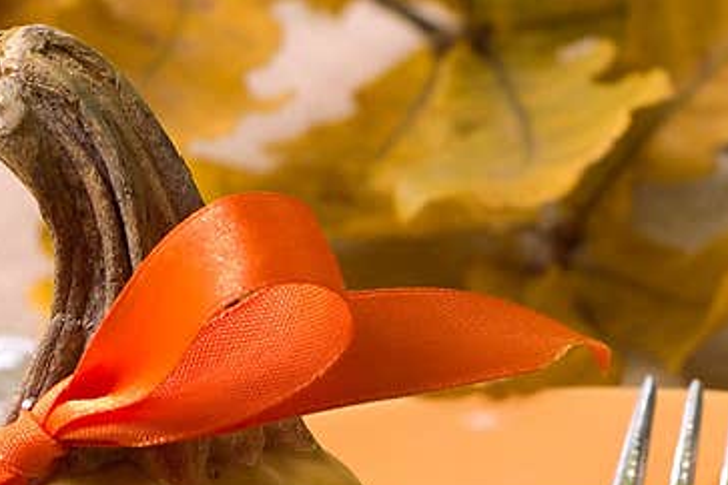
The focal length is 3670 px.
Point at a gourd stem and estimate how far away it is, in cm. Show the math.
Position in the image: (93, 207)
Edge pixels: (29, 27), (189, 483)
Apparent size = √((189 − 29)² + (483 − 27)²) = 483 px
Physical size ≈ 7.5 cm
Depth = focal length × physical size ÷ apparent size = 3670 × 7.5 ÷ 483 = 57.0 cm
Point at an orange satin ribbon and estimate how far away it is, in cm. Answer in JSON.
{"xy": [143, 387], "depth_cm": 56.2}
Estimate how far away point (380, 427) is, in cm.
69.8
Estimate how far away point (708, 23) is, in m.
0.817
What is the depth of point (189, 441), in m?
0.576
